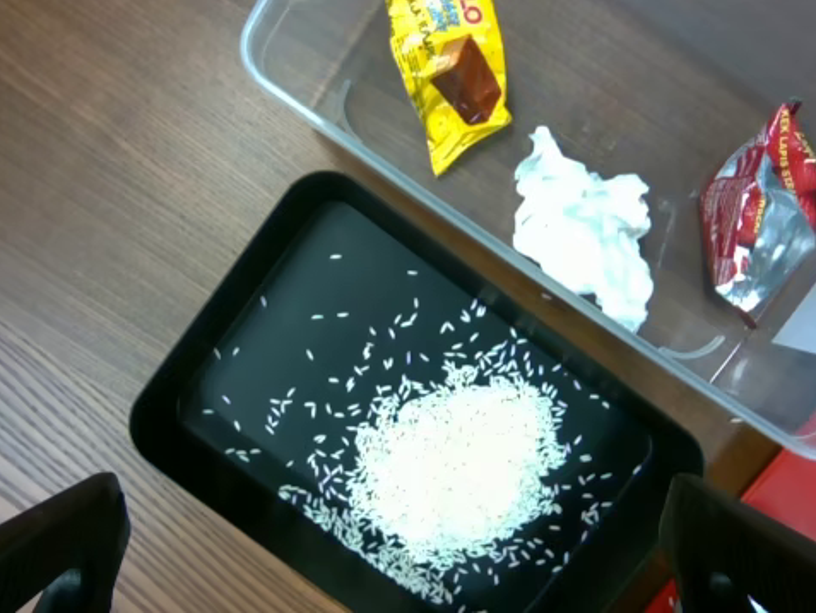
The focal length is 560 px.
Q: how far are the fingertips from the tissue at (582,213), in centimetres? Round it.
24
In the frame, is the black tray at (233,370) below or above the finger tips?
above
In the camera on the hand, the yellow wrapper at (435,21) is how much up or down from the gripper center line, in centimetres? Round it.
up 8
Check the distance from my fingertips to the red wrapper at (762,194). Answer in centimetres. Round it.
27
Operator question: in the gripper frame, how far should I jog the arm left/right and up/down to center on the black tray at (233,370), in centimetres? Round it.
left 10, then down 11
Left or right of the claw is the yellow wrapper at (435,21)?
right
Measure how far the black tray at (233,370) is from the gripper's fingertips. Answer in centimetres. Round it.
26
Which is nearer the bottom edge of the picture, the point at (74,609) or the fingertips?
the point at (74,609)
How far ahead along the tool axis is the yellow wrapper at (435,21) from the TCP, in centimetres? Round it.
23
